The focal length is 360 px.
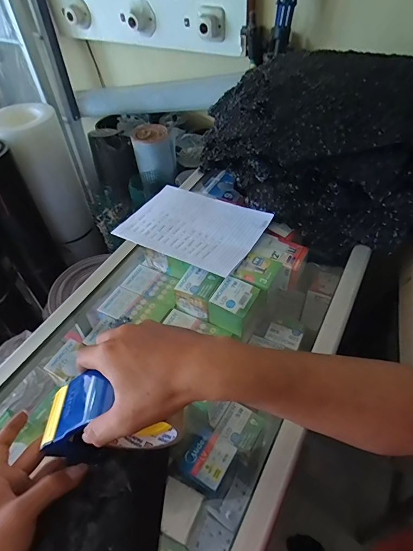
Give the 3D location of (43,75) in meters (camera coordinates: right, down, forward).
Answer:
(-0.675, -0.825, 1.491)

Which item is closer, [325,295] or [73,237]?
[325,295]

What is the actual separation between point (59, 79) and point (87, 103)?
146 mm

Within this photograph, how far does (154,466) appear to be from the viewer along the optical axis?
366mm

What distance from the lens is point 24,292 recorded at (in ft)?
4.653

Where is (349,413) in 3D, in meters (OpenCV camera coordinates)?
(0.114, 0.110, 0.288)

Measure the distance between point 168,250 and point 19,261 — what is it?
1.001 meters

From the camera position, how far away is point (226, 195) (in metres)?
0.843

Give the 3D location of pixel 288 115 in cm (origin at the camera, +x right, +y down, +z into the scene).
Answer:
(14.1, -27.6, 62.3)

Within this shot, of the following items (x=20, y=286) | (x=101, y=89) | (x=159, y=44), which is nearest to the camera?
(x=159, y=44)

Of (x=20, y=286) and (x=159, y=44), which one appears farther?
(x=20, y=286)

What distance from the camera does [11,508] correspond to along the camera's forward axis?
28.7 cm

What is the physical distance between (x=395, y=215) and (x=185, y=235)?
371 mm

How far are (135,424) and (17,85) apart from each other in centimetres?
187.0

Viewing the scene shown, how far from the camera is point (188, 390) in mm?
269

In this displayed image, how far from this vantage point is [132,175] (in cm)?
111.5

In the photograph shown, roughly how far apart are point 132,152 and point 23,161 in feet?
1.509

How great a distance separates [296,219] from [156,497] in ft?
1.613

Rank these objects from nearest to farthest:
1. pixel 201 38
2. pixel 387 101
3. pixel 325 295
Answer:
pixel 387 101 → pixel 325 295 → pixel 201 38

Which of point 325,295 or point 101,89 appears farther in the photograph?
point 101,89

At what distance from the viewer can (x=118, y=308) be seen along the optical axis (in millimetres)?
633

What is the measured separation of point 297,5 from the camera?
0.986m

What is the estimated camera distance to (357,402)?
0.952 feet
